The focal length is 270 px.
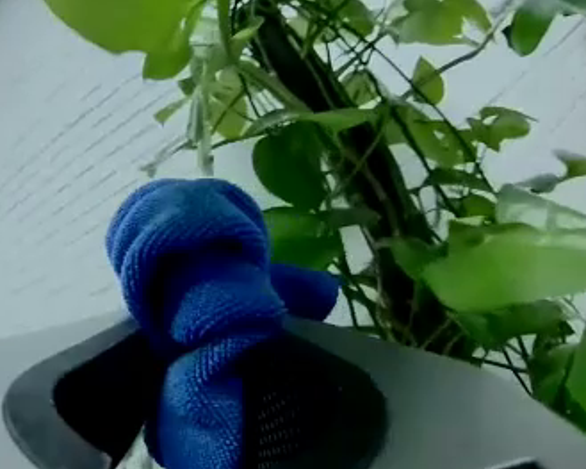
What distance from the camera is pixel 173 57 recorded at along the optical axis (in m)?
0.396

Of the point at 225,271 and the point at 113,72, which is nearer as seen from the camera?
the point at 225,271

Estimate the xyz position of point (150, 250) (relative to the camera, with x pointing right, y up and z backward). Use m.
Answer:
(-0.040, -0.006, -0.071)

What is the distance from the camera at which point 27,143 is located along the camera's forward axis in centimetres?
69.5

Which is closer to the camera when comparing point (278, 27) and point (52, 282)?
point (278, 27)

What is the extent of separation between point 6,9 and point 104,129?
4.344 feet

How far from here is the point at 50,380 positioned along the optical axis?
0.146ft

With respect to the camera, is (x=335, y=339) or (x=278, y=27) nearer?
(x=335, y=339)

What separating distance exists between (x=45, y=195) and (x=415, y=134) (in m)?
1.126

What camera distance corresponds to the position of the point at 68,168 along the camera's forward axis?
2.323 ft

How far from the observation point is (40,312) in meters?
0.772

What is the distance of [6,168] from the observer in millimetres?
707

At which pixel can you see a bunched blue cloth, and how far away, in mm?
(202, 302), 74 mm

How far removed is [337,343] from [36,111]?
128.6 centimetres

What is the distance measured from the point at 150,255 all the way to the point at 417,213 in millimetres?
363

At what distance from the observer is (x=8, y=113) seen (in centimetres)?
67.8

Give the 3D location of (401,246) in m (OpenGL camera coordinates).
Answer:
(0.115, -0.015, -0.301)

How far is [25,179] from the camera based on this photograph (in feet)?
2.335
